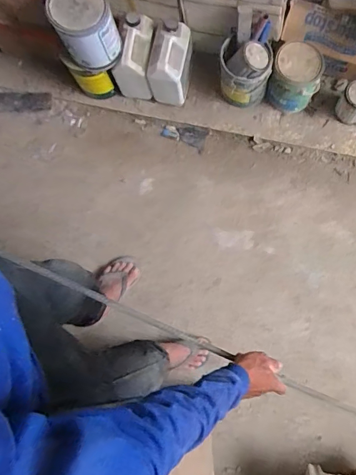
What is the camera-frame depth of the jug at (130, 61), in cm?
138.9
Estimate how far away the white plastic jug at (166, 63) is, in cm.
140.4
